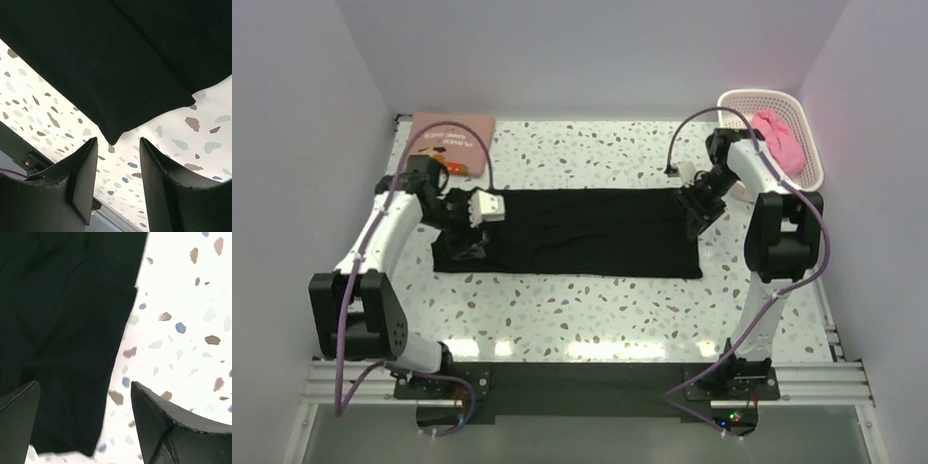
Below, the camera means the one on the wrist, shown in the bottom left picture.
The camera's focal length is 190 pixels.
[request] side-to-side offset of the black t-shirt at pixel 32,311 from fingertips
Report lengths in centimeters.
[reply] 7.1 centimeters left
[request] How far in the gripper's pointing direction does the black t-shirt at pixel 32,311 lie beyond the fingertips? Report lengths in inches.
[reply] About 4.9 inches
